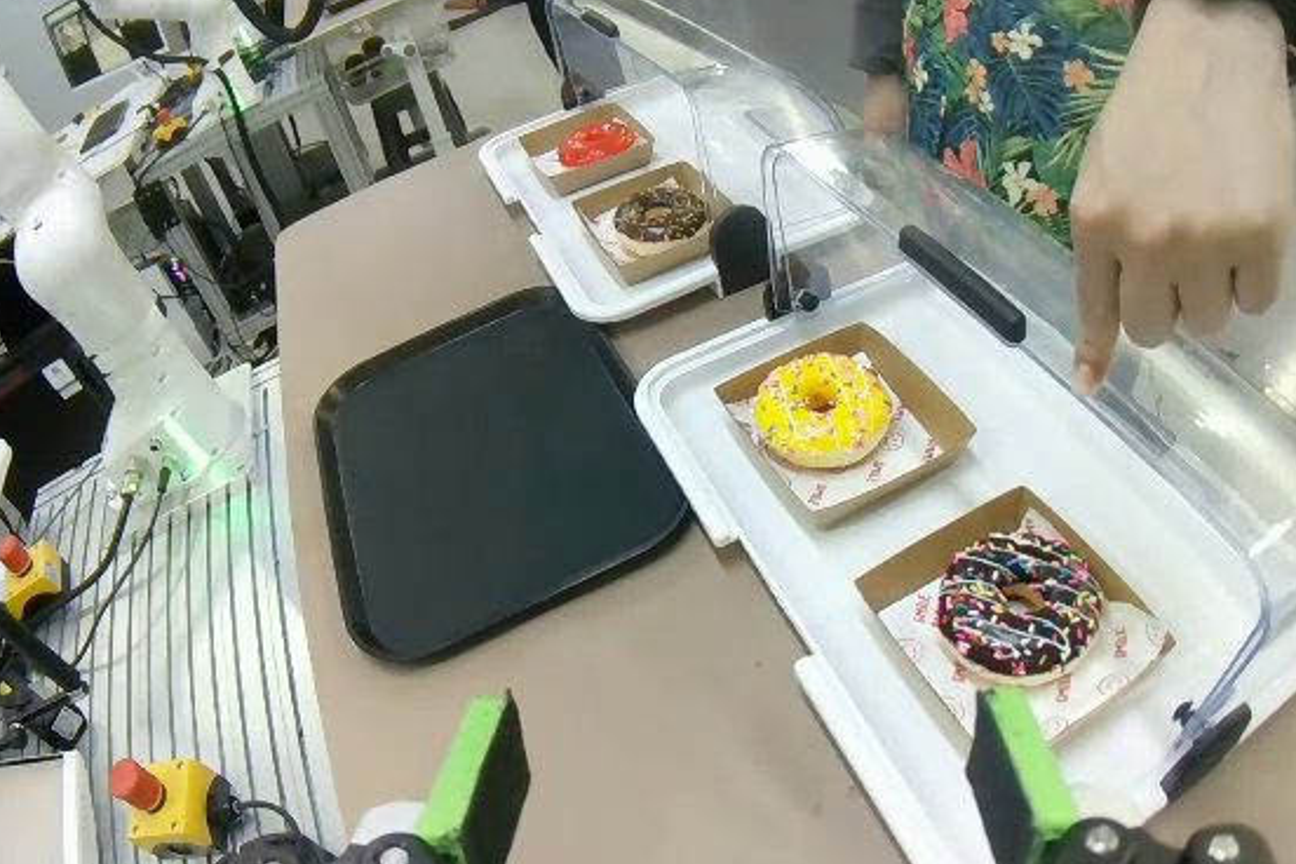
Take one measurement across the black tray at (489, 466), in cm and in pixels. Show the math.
Real size ≈ 25.9 cm
Edge pixels: (331, 545), (629, 402)
Size in pixels = √((629 − 331)² + (545 − 402)²) = 331 px
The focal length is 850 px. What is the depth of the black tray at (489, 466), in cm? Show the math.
Depth = focal length × real size ÷ size in pixels = 850 × 25.9 ÷ 331 = 66.5 cm
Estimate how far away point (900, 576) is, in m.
0.481
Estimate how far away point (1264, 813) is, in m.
0.359
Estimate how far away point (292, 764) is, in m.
0.641
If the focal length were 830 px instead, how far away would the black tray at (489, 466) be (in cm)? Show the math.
Depth = focal length × real size ÷ size in pixels = 830 × 25.9 ÷ 331 = 64.9 cm
